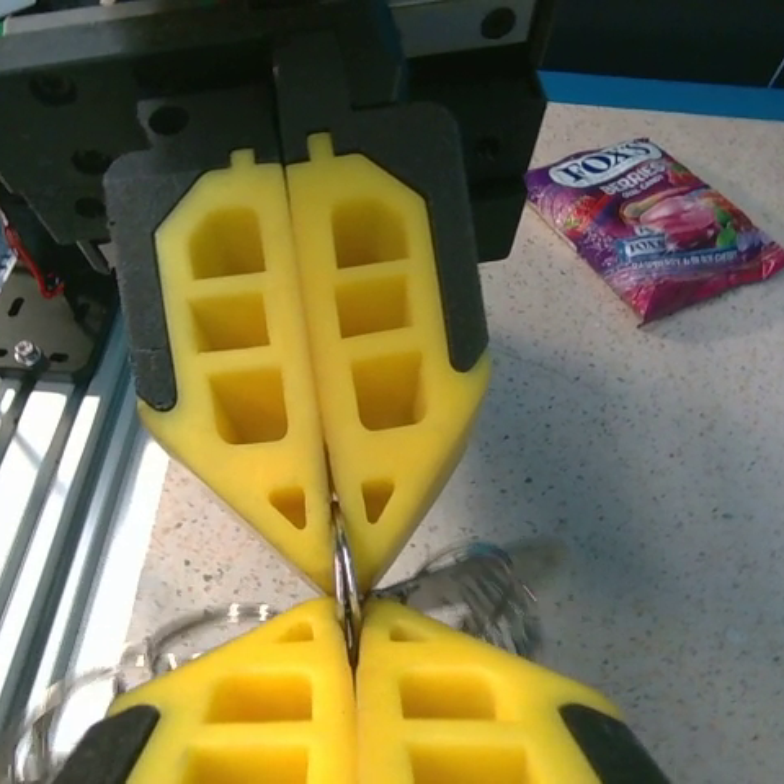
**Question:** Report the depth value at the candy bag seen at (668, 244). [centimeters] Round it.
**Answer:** 41

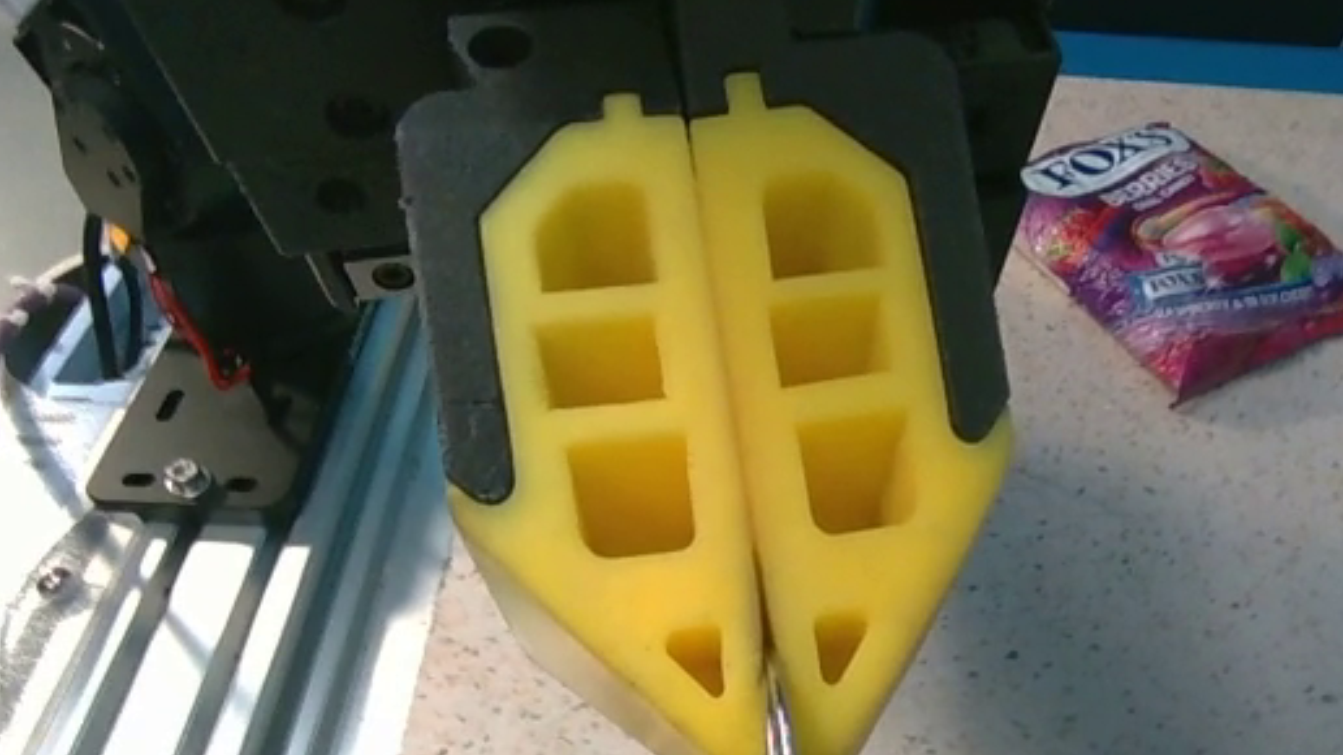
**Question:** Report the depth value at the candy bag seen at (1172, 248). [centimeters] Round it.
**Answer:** 44

